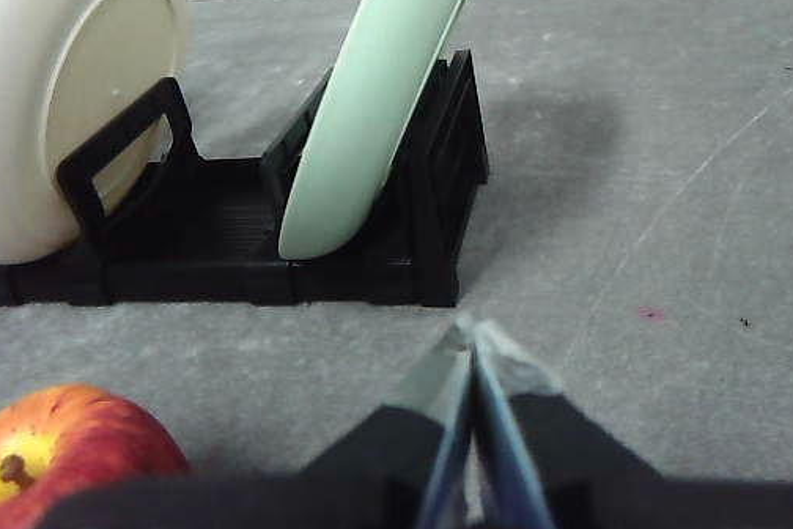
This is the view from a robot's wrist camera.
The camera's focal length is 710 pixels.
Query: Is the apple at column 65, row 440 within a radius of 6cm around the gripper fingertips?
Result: no
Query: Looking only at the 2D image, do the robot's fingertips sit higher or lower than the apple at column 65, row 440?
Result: higher
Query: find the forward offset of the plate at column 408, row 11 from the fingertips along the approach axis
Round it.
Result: about 13cm
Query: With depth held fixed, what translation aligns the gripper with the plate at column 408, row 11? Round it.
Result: left: 2cm and up: 5cm
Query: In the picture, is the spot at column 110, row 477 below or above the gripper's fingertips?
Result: below
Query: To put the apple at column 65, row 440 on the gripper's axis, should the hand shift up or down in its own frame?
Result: down
